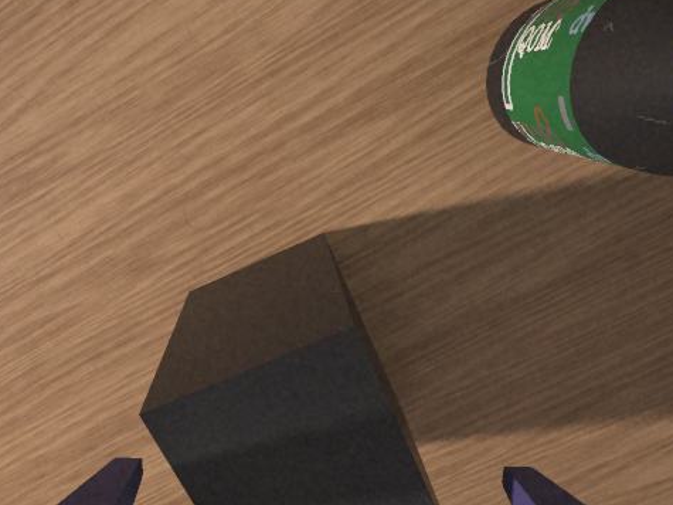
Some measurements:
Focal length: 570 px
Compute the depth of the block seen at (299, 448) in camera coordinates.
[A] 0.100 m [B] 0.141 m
B
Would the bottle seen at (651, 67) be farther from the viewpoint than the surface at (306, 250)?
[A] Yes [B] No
B
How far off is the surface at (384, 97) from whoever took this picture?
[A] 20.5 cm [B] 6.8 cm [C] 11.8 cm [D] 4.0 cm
A
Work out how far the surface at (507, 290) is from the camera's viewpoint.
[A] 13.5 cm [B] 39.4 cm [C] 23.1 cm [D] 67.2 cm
C
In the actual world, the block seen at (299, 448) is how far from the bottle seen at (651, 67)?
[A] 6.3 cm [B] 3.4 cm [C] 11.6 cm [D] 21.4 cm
C
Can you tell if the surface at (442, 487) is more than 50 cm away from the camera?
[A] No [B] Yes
A
